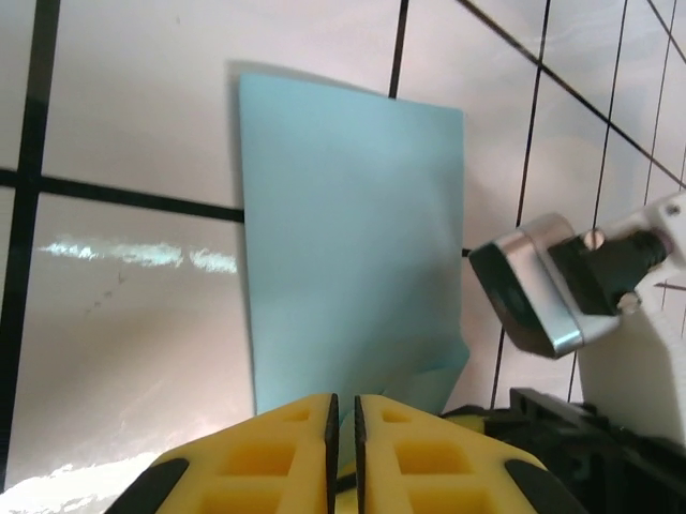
camera to the spot at 325,93 distance pls
(in m)
=> 0.131
closer to camera: the spot at 114,35 or the spot at 281,351?
=> spot at 114,35
Depth estimate for the spot at 127,227, please. (in m)
=> 0.099
Range to the spot at 92,178 in m?
=> 0.094
How far is the spot at 58,478 from where the picture was taken in m?
=> 0.096
Tell me the distance between the spot at 58,478 and the spot at 281,351. (in m)
=> 0.062
